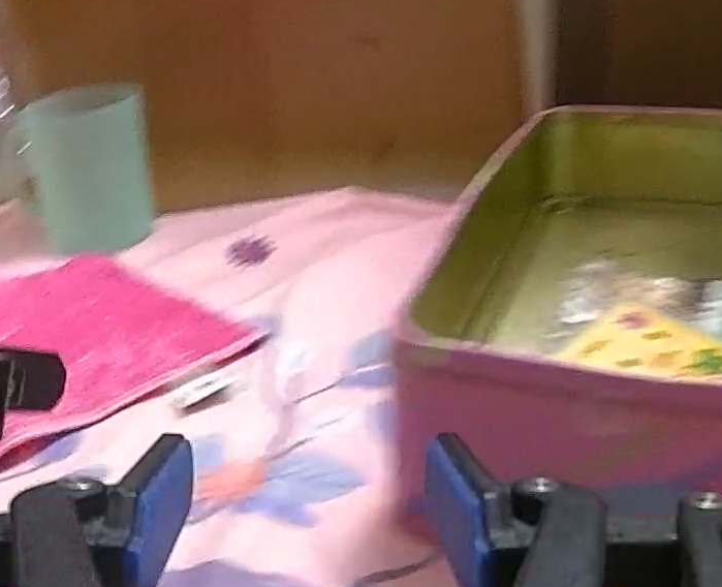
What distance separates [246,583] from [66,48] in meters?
0.46

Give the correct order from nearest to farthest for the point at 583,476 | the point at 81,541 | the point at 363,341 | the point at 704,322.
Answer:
the point at 81,541 < the point at 583,476 < the point at 704,322 < the point at 363,341

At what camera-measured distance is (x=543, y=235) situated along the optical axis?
0.43m

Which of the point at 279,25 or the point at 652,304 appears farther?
the point at 279,25

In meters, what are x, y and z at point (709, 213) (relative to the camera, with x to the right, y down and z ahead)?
(0.215, -0.047, 0.439)

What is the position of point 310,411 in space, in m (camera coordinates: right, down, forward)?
(-0.019, 0.045, 0.293)

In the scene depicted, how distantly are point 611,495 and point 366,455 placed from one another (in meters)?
0.10

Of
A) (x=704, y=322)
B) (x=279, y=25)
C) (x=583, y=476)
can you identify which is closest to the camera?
(x=583, y=476)

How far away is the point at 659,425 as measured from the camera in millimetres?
175

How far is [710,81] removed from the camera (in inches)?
18.08

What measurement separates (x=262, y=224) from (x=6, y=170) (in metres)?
0.21

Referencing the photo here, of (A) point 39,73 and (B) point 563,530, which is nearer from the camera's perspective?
(B) point 563,530

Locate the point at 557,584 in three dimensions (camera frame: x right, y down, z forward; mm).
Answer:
(21, 30, 74)

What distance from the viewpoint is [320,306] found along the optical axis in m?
0.37

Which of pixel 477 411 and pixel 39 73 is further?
pixel 39 73

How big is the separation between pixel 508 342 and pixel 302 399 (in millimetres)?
94

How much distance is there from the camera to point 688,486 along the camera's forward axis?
0.586ft

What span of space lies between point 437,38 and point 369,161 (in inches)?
4.00

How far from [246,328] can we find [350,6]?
25.0cm

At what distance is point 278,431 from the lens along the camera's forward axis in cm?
28.3

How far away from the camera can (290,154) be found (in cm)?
54.7

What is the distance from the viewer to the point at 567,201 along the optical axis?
1.535ft

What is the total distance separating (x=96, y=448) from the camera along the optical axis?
10.92 inches
